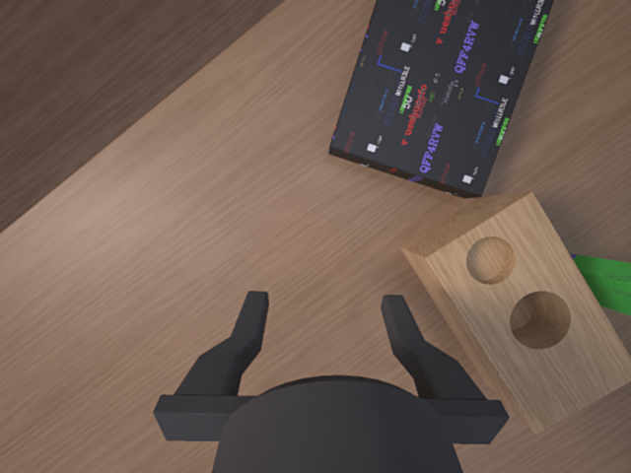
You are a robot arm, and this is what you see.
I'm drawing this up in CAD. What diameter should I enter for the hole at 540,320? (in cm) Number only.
3.2

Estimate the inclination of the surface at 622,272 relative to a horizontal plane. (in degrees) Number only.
90

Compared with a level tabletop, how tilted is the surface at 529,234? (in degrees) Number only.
0

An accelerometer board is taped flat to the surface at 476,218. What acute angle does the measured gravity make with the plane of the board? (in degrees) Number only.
0

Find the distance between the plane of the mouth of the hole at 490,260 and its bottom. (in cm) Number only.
0.8

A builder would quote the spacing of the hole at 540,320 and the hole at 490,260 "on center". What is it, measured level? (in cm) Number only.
4.2

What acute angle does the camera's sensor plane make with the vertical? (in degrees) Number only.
85

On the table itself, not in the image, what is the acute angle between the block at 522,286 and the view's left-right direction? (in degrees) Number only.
57

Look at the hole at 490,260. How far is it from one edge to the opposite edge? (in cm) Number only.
2.6

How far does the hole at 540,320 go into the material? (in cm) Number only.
2.6

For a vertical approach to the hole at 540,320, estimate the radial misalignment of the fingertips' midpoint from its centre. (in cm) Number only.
11.6

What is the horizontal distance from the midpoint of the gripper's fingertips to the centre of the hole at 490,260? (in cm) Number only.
8.9

